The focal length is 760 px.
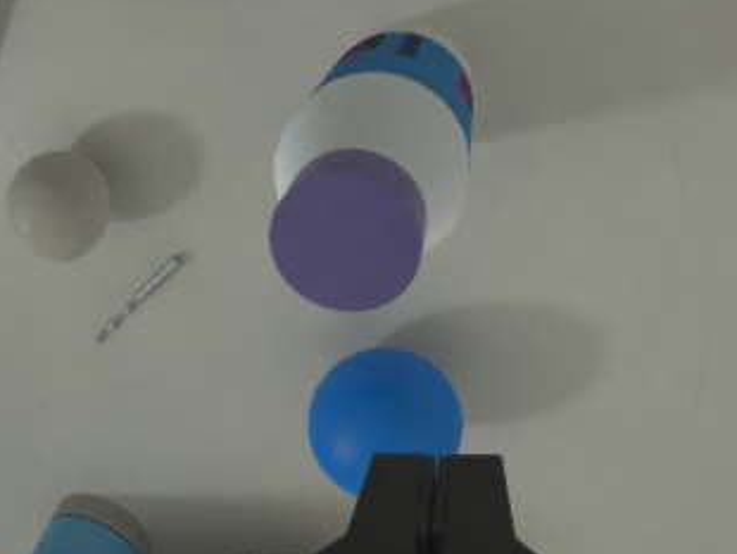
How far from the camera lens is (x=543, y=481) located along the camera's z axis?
0.315m

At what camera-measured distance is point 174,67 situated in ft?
0.813

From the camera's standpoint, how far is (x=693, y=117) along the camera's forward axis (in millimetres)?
229

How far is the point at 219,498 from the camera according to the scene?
0.347 metres

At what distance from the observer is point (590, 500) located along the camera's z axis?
31.8 centimetres

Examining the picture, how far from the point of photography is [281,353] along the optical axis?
0.981 feet

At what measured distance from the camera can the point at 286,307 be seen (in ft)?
0.946

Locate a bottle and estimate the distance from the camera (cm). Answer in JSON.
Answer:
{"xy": [374, 170], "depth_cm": 14.2}

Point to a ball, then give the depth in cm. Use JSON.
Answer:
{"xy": [381, 412], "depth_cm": 24.6}

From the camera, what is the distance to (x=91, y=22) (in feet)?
0.799
